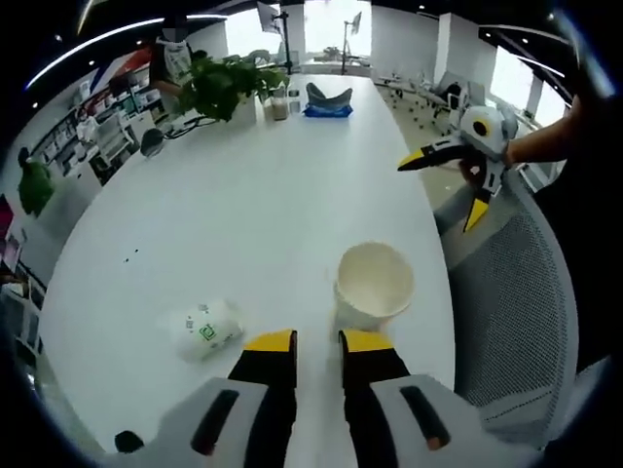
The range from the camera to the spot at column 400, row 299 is 0.166 m.
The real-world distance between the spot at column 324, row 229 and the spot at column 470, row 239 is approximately 0.269 m.
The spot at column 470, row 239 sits 0.295 m from the camera.
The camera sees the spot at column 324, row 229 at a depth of 0.342 m.
